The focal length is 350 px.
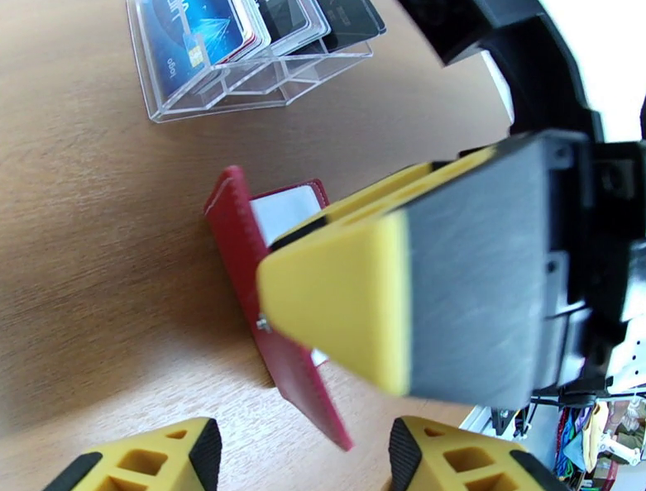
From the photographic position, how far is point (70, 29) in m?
0.124

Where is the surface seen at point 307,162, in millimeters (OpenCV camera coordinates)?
(-10, -52, 214)

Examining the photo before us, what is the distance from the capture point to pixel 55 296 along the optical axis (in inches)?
4.56

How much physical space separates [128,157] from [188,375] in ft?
0.360

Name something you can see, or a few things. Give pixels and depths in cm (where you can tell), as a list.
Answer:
- credit cards (202, 33): 13.6 cm
- clear stepped plastic rack (227, 92)

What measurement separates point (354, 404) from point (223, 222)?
5.64 inches

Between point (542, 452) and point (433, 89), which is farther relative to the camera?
point (542, 452)

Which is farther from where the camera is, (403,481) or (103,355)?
(103,355)

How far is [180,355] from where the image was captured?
0.150 m

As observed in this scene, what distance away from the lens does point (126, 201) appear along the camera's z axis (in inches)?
5.65

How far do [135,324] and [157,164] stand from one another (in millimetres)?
78

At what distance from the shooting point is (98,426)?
11.6cm

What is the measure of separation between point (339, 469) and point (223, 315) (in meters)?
0.129

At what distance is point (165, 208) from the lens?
0.156 m

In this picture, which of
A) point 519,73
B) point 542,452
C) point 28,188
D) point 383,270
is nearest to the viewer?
point 383,270

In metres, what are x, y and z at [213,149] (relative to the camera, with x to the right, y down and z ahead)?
(-0.058, -0.052, 0.176)

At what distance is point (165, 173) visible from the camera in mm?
158

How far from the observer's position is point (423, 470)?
0.063 m
